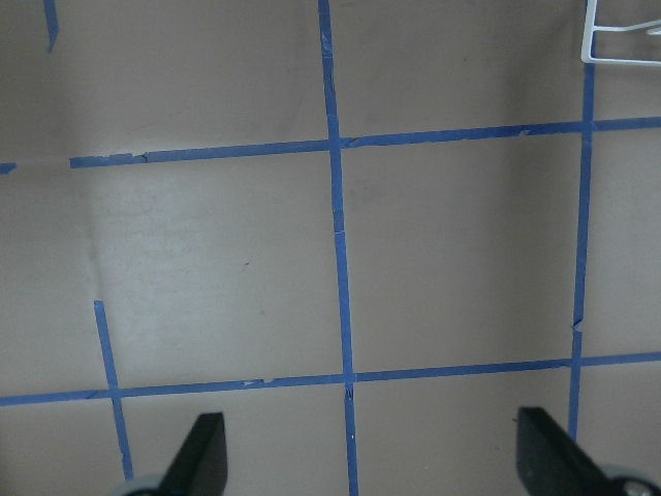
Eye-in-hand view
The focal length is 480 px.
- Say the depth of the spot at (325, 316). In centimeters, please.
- It's roughly 49.0 centimeters from the lens.
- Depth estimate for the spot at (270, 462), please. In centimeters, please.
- The depth is 52.5 centimeters.
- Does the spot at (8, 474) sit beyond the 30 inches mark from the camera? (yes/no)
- No
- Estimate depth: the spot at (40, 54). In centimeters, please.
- The camera is 43.3 centimeters from the spot at (40, 54).
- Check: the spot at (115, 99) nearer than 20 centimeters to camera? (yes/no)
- No
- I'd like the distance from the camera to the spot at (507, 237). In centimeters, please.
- Close to 47.3 centimeters.
